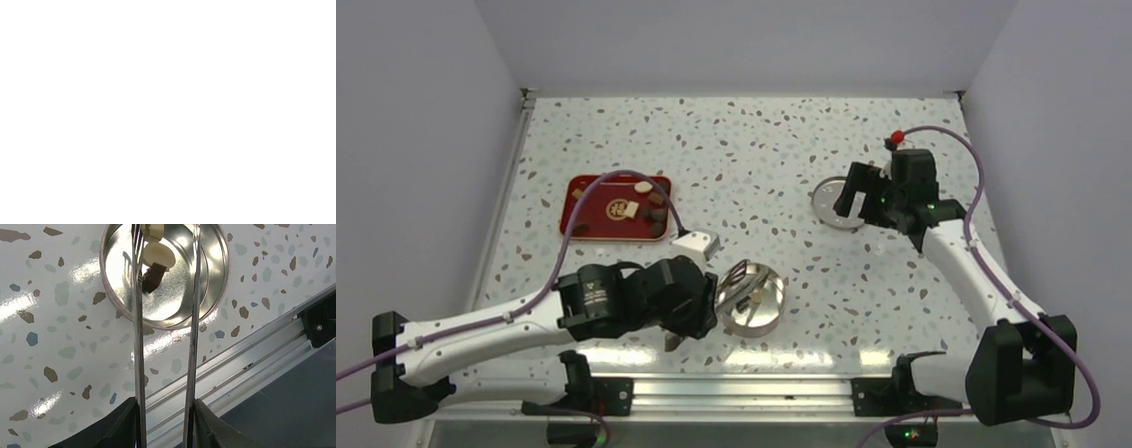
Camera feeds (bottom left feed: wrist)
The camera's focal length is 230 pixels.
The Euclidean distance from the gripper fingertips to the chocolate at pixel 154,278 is 179 millimeters.
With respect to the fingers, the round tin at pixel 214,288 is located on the right.
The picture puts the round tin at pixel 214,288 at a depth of 274 millimeters.
